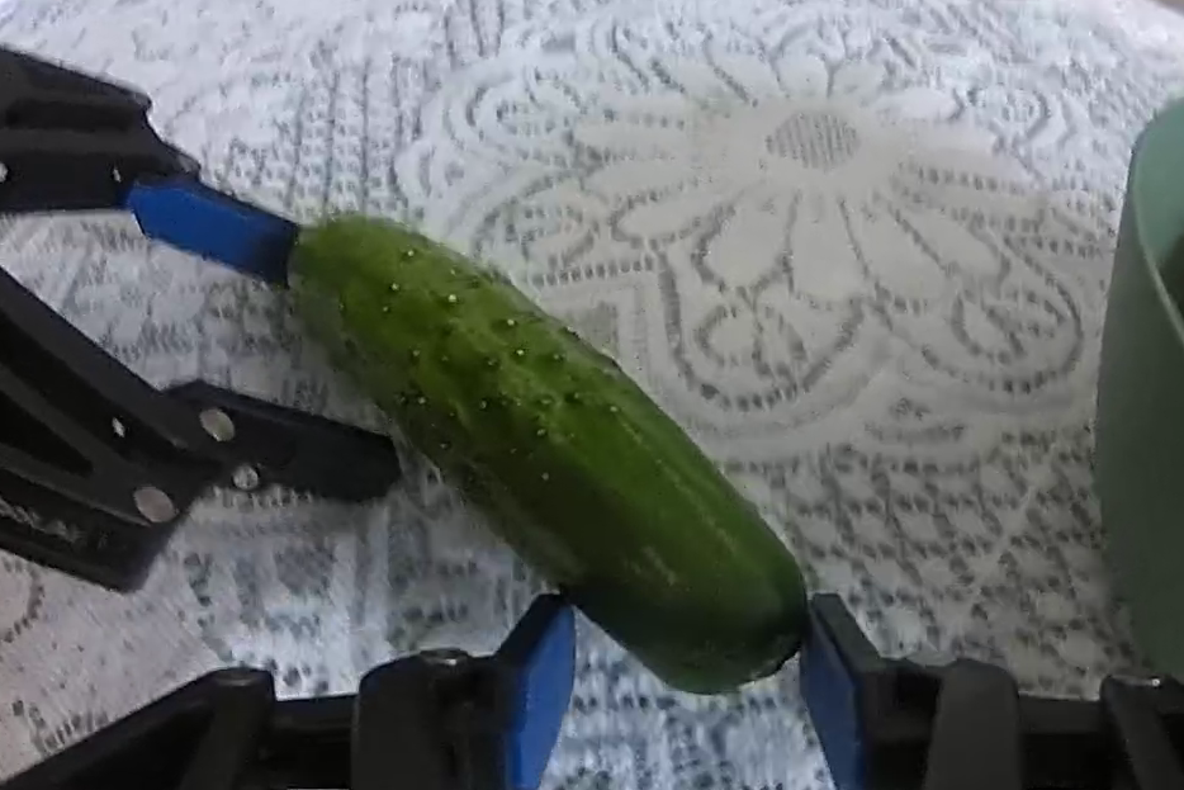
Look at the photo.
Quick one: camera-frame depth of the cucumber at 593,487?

135 mm

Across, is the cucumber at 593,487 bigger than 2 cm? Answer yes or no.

Yes

